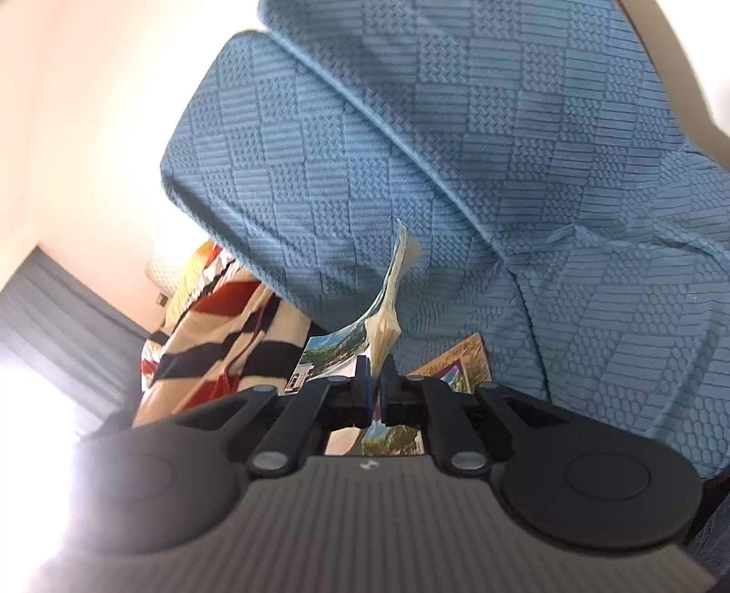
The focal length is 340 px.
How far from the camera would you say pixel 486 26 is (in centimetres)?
27.4

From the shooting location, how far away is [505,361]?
0.39 m

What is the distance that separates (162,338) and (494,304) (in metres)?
1.69

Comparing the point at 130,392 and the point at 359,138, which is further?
the point at 130,392

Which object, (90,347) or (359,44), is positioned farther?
(90,347)

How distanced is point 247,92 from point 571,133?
1.402 feet

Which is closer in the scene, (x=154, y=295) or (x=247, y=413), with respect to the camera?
(x=247, y=413)

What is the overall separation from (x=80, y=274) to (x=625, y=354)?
350.5cm

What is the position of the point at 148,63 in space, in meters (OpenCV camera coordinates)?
(-1.177, -1.183, 1.205)

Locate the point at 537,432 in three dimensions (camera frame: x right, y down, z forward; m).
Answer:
(0.036, 0.031, 0.061)

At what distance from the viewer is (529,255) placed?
42.6 centimetres

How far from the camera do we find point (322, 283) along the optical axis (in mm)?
575

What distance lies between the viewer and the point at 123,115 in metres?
1.39

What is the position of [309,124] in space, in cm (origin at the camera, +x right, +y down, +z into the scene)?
(-8.1, -21.5, 40.9)

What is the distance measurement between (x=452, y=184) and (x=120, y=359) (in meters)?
2.90

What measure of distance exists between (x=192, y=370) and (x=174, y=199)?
1.200 ft

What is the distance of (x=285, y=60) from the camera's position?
352 millimetres

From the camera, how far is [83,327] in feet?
6.98

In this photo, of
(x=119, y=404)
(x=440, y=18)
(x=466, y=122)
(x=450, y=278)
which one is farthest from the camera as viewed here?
(x=119, y=404)

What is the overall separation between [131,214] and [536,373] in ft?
7.95

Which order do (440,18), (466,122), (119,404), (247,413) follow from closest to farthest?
1. (247,413)
2. (440,18)
3. (466,122)
4. (119,404)

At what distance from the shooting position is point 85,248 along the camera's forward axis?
2.04 meters

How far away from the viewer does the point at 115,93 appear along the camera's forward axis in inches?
50.47
